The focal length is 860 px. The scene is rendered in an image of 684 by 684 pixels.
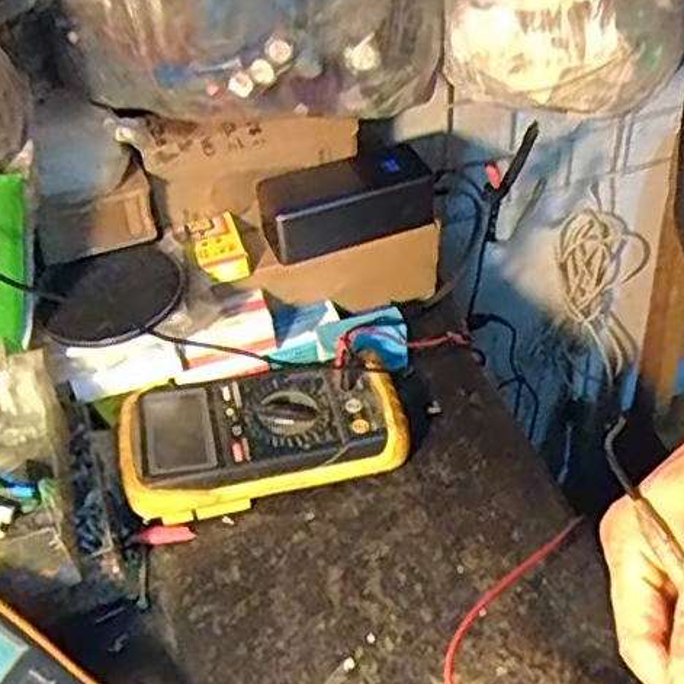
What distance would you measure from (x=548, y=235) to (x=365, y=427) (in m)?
0.427

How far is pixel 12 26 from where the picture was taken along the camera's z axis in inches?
20.15

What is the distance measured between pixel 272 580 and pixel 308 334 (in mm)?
197

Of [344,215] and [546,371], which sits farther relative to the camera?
[546,371]

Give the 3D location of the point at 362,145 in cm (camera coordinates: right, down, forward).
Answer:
(1.6, -15.2, 65.6)

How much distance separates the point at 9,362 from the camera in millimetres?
529

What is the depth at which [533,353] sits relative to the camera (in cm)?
103.0

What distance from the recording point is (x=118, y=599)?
0.551 m

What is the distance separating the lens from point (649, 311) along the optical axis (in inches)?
39.78

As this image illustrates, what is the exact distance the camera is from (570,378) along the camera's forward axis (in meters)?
1.076

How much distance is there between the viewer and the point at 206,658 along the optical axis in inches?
20.41

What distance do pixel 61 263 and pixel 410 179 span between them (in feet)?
0.852

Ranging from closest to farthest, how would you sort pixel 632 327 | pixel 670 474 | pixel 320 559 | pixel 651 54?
1. pixel 670 474
2. pixel 651 54
3. pixel 320 559
4. pixel 632 327

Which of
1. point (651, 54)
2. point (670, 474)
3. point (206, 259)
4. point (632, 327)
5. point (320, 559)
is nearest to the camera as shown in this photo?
point (670, 474)

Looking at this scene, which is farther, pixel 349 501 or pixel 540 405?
pixel 540 405

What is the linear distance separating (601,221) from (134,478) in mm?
592

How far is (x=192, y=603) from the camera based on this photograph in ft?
1.790

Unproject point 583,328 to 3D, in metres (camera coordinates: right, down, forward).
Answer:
(0.286, -0.016, 1.011)

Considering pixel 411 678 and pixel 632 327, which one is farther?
pixel 632 327

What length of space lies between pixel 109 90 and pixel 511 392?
64.6 cm

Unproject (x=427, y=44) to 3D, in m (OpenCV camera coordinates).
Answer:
(0.051, -0.177, 0.499)

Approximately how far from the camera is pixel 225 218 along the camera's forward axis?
65.4 centimetres

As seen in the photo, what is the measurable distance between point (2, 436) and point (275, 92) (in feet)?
0.857
